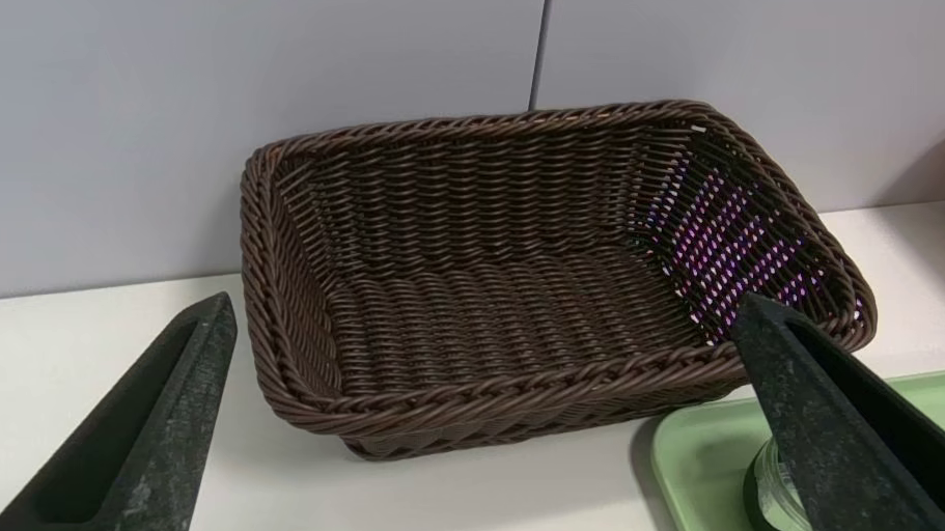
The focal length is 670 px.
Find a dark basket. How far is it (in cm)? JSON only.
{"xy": [534, 284], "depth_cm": 44.6}
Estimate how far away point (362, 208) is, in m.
0.413
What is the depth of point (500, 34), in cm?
36.7
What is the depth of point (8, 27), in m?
0.321
